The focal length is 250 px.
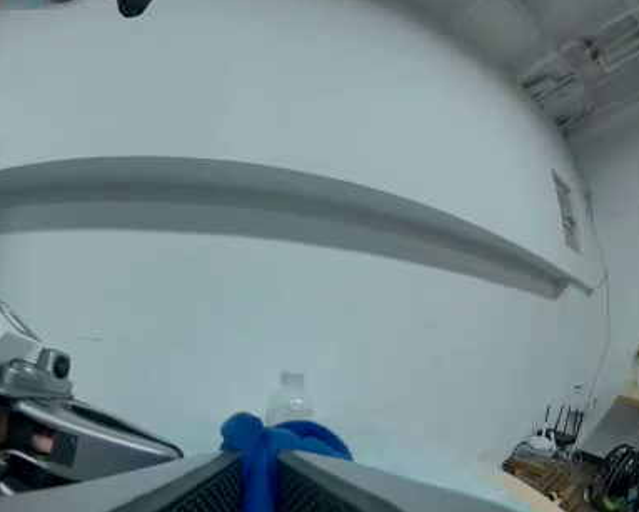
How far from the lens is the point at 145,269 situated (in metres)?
0.616

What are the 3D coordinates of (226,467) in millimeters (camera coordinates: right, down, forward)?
(-35, 84, 72)

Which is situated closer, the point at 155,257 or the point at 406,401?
the point at 155,257

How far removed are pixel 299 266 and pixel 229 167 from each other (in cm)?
36.0

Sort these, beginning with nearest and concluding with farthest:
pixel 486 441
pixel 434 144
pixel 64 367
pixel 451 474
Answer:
1. pixel 64 367
2. pixel 451 474
3. pixel 434 144
4. pixel 486 441

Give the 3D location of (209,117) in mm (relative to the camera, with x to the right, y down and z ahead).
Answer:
(-279, -395, 640)

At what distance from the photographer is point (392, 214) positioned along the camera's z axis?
38.00 inches

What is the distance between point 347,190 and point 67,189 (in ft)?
2.868

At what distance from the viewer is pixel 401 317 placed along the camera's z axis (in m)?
0.941

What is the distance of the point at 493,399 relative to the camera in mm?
1135

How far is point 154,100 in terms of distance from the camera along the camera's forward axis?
1.932 feet

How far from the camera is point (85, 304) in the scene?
0.518 meters

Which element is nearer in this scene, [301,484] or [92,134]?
[301,484]

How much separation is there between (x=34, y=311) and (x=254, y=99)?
91.1 cm

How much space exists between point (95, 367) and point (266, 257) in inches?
24.27

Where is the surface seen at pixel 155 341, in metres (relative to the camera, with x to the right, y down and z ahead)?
(-0.458, 0.225, 0.582)

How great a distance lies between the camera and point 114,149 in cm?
51.8

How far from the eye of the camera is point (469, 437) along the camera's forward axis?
3.361ft

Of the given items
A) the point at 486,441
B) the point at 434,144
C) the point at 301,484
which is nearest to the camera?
the point at 301,484

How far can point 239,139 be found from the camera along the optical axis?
0.659 meters

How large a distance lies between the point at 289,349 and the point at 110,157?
74.6 cm

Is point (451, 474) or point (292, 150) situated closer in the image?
point (451, 474)

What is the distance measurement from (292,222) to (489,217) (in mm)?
842
